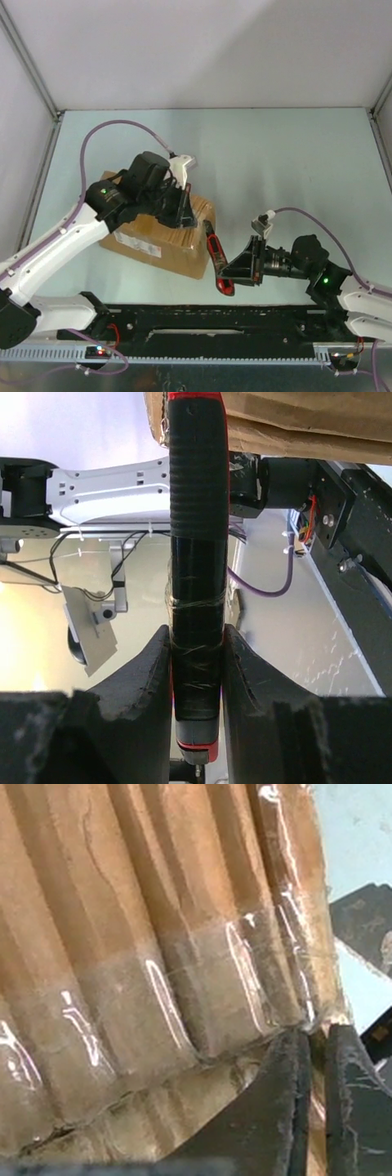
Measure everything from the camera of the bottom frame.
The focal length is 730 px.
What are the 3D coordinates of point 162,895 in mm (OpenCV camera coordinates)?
(-5, -14, 126)

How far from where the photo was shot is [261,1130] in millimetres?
89

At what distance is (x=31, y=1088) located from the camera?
12.4cm

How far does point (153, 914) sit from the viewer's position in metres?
0.13

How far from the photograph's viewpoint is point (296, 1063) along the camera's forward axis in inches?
4.51

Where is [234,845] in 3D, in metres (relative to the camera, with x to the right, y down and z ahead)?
(0.007, -0.023, 0.128)

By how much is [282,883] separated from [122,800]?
0.103 ft

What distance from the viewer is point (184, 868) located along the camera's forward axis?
0.411ft

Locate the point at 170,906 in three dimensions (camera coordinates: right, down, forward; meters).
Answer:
(-0.004, -0.012, 0.126)

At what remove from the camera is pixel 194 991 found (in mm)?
128

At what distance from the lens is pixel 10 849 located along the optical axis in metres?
0.12

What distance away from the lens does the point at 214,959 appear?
0.13 m

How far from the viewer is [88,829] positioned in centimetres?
12.3
